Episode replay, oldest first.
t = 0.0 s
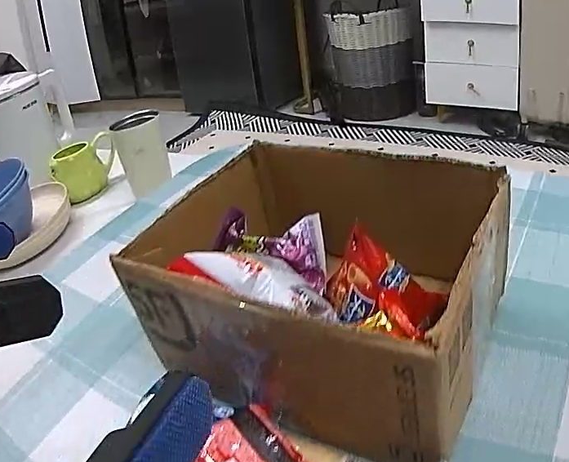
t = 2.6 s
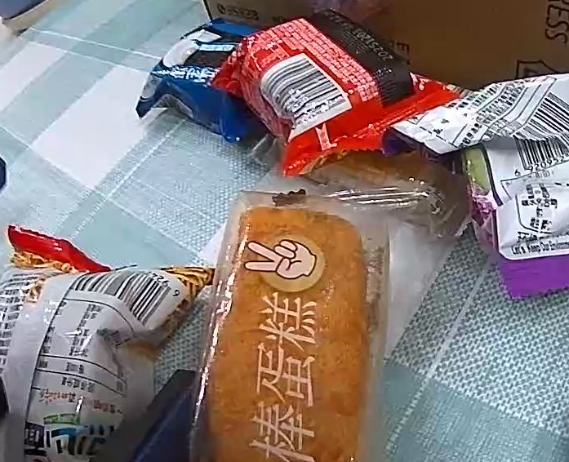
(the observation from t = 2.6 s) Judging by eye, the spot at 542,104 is 5 inches from the camera.
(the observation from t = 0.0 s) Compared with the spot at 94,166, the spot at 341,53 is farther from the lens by 40 inches.
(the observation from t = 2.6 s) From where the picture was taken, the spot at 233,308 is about 4 inches away.
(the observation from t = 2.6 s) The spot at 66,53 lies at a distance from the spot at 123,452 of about 13 inches.
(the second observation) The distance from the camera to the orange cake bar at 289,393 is 4 inches.
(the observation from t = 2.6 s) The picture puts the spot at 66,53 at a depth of 13 inches.
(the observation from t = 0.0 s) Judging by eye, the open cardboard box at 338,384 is 9 inches from the camera.
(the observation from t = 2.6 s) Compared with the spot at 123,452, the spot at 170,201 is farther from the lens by 5 inches.
